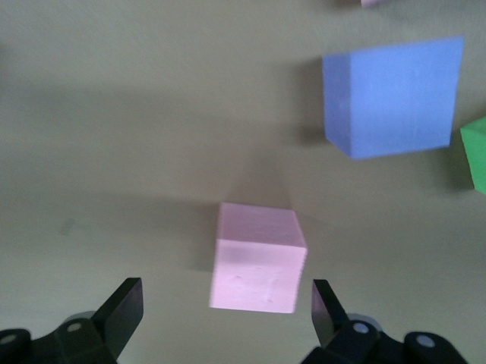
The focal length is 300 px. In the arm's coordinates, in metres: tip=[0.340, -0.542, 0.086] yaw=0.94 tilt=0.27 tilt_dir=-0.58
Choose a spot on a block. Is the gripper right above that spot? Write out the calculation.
Block: pixel (260, 244)
Where the gripper would land: (229, 259)
Offset right in the picture ≈ 0.021 m
Offset up in the picture ≈ 0.013 m
Picture right, in the arm's axes = (cos(yaw), sin(yaw)) = (cos(0.94), sin(0.94)) = (0.590, 0.808)
Picture up, in the arm's axes = (-sin(yaw), cos(yaw)) = (-0.808, 0.590)
Move = offset right × picture right + offset up × picture up = 0.021 × (0.590, 0.808) + 0.013 × (-0.808, 0.590) = (0.002, 0.025) m
New position = tip + move = (0.340, -0.542) + (0.002, 0.025) = (0.342, -0.517) m
Distance to move = √(0.002² + 0.025²) = 0.025 m
Lined up (within 0.02 m)? 0.025 ≥ 0.02, so no
